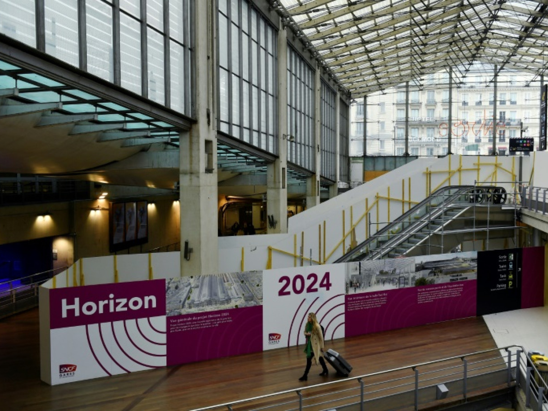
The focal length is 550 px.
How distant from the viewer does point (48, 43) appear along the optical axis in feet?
29.3

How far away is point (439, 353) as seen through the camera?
12821mm

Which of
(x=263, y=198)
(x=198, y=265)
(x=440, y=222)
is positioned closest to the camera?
(x=198, y=265)

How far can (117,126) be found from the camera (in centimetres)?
1398

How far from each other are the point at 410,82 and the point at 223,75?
30.3 metres

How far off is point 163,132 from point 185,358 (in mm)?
6677

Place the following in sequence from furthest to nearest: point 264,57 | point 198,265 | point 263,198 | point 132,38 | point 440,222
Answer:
point 263,198, point 264,57, point 440,222, point 198,265, point 132,38

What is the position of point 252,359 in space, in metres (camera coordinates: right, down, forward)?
(-0.48, 3.47, 12.36)

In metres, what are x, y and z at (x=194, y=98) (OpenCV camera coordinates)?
(-2.09, -2.83, 14.60)

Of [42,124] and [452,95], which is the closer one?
[42,124]

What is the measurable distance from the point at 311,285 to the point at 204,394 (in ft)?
12.9

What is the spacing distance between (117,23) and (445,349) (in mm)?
10339

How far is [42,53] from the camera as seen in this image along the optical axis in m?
8.59

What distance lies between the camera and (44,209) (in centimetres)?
1959

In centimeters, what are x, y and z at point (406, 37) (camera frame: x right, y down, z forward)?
(740, -939, 3059)

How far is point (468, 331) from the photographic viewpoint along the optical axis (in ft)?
47.6

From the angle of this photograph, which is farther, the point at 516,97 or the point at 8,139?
the point at 516,97

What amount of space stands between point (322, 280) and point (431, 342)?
10.3ft

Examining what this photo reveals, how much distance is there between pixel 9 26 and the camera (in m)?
7.99

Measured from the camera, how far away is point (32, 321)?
48.7 ft

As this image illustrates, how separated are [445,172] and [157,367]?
15025 millimetres

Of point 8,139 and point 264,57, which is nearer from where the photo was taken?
point 8,139

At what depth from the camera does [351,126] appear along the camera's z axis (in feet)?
153
